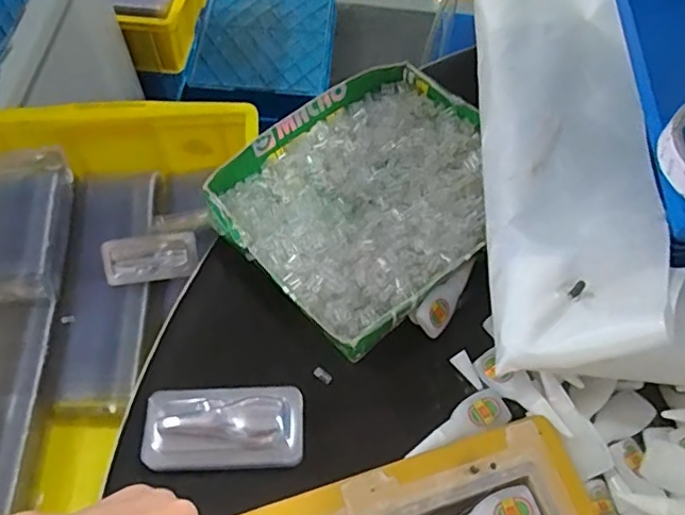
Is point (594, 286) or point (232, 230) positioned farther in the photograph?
point (232, 230)

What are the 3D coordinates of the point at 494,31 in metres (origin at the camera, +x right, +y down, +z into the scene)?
(0.142, -0.212, 0.561)

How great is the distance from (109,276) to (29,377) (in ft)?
0.484

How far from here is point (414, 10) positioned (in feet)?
6.245

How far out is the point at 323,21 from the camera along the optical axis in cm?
169.9

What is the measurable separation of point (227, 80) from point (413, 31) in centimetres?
72.6

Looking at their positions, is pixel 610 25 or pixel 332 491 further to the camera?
pixel 610 25

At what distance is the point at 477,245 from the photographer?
508mm

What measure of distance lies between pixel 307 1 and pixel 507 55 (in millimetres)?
1355

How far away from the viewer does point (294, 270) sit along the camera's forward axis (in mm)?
502

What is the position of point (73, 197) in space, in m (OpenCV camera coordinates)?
(-0.376, -0.084, 0.840)

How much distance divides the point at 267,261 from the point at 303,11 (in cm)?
142.8

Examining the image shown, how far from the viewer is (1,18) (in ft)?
3.086

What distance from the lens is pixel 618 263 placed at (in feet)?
1.339

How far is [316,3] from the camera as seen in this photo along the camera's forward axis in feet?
5.703

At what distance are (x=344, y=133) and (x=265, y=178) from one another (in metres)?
0.088

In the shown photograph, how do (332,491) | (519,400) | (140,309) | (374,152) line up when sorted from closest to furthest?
(332,491), (519,400), (374,152), (140,309)

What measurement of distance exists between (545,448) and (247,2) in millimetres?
1673

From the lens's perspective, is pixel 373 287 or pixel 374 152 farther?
pixel 374 152

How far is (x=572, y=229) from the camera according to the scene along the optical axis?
0.435 metres

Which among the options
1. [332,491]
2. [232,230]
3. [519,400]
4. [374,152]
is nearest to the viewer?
[332,491]

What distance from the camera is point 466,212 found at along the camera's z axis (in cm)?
53.2

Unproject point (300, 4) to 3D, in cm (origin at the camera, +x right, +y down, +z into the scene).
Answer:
(-12.3, -73.8, 175.1)
